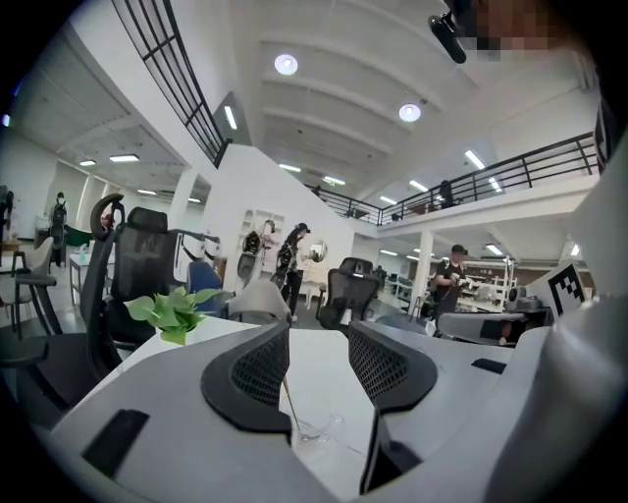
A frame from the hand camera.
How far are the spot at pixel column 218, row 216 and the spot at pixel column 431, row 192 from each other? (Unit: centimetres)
I'd say 569 centimetres.
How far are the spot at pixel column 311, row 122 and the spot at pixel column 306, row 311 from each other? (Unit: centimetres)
I'd say 608 centimetres.
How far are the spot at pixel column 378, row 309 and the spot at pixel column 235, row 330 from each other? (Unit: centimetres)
I'd say 420 centimetres.
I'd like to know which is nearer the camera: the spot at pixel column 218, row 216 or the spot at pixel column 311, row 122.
Pretty sure it's the spot at pixel column 218, row 216.
